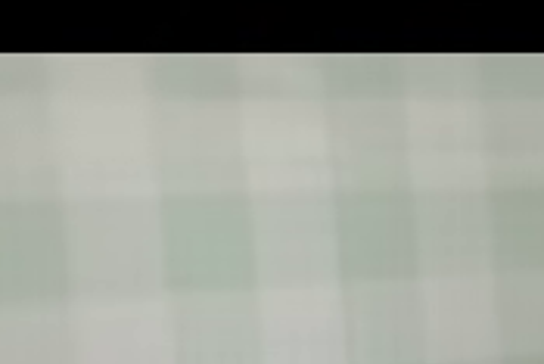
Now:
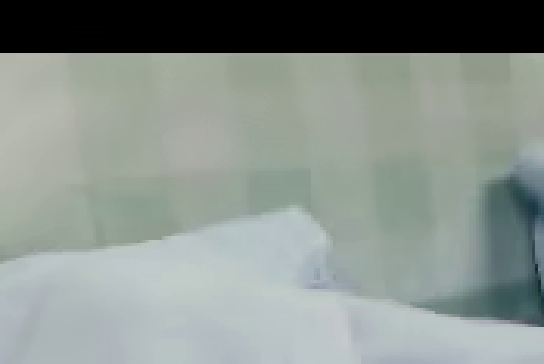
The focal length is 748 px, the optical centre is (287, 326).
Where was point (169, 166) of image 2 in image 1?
[421, 356]
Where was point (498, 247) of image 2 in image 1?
out of view
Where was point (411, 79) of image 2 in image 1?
out of view
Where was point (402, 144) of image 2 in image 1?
out of view
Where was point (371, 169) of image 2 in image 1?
out of view
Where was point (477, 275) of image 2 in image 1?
out of view
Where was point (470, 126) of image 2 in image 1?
out of view
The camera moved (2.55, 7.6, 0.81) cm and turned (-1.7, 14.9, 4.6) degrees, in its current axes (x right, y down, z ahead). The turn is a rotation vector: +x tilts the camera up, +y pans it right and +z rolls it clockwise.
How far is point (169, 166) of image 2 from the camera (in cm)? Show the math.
Same point in image 1: (421, 356)
Lens distortion: small
Corrected for the turn = (421, 356) rotated by (1.7, -14.9, -4.6) degrees = (226, 331)
Disparity in y = 331 - 166 = 165 px
Pixels from centre = 331 - 326 = 5 px
Depth = (focal length × move down - pixels from centre × move ahead) / disparity = (748 × 7.6 - 5 × 0.81) / 165 = (5684.8 - 4.05) / 165 = 5680.75 / 165 = 34.4 cm
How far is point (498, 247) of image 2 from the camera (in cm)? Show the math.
Same point in image 1: out of view, so can't triangulate
Depth by eye ≈ 44.2 cm
